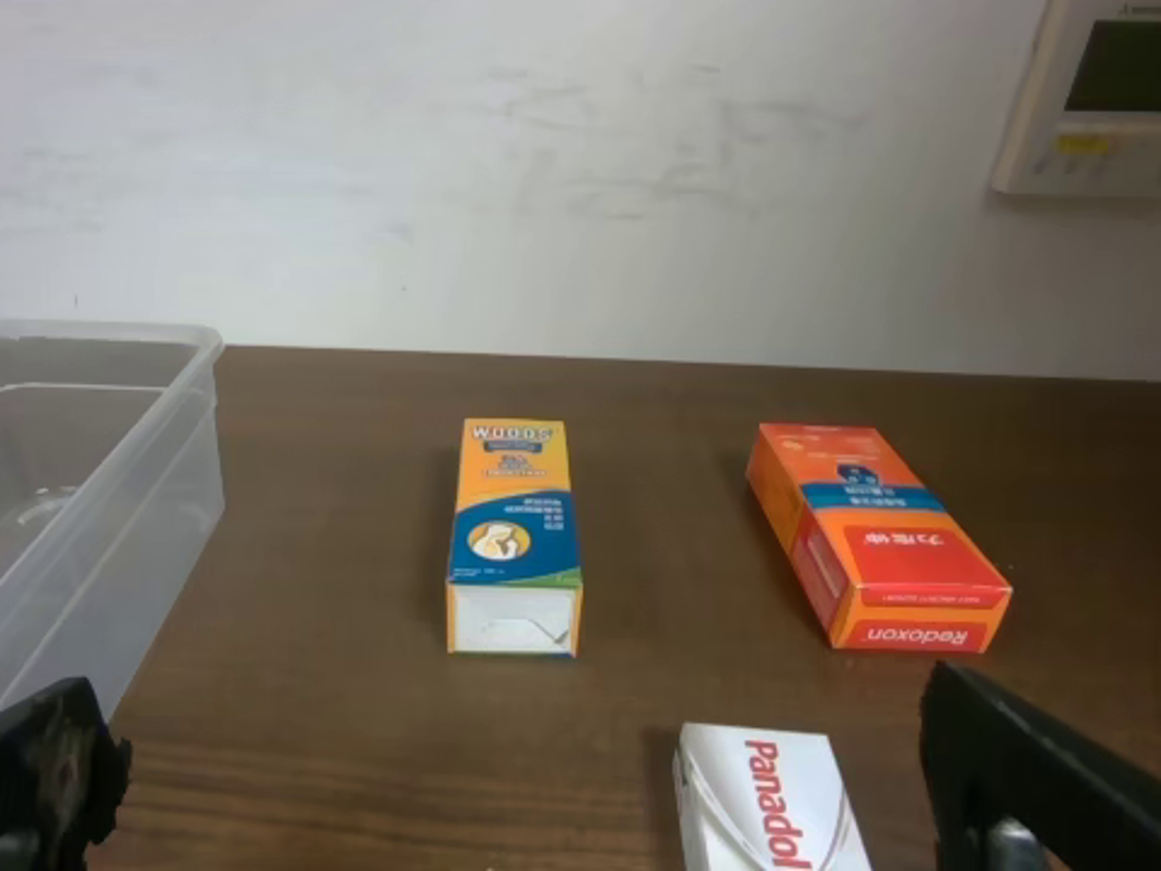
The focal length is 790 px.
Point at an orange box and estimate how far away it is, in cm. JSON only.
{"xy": [905, 584], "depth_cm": 32.6}
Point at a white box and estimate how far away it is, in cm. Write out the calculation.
Pixel: (765, 811)
Endpoints: (678, 797), (847, 797)
Apparent size = 847 − 678 = 169 px
Actual size ≈ 5.3 cm
Depth = focal length × actual size / apparent size = 790 × 5.3 / 169 = 24.8 cm
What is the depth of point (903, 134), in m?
0.54
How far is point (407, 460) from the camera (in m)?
0.48
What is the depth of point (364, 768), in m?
0.29
